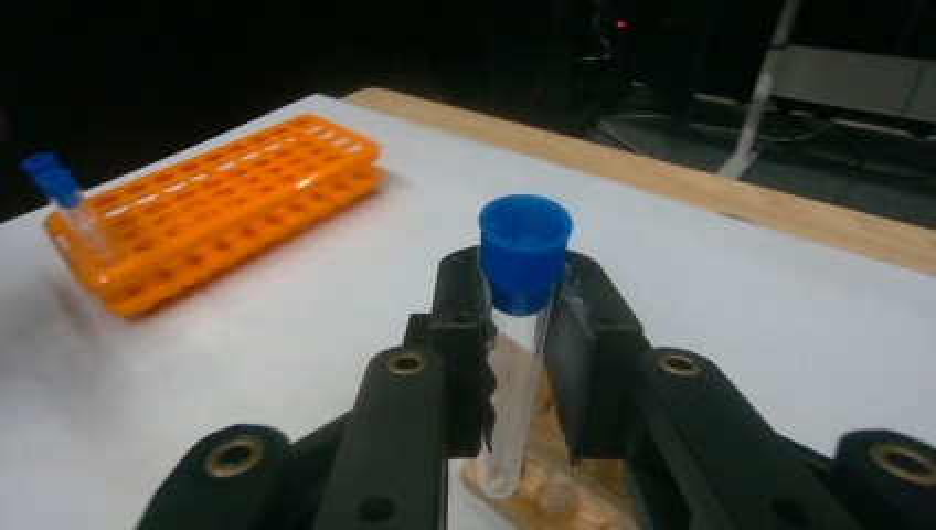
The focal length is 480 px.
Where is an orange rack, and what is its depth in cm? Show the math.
Pixel: (199, 215)
Endpoints: (74, 272), (376, 148)
Size in pixels = √((376 − 74)² + (272 − 148)²) = 326 px
Physical size ≈ 23.6 cm
Depth = focal length × physical size ÷ size in pixels = 480 × 23.6 ÷ 326 = 34.7 cm
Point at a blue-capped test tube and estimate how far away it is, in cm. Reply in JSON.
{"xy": [54, 179], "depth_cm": 27.6}
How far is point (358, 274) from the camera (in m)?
0.367
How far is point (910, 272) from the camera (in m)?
0.332
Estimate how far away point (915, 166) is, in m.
1.564
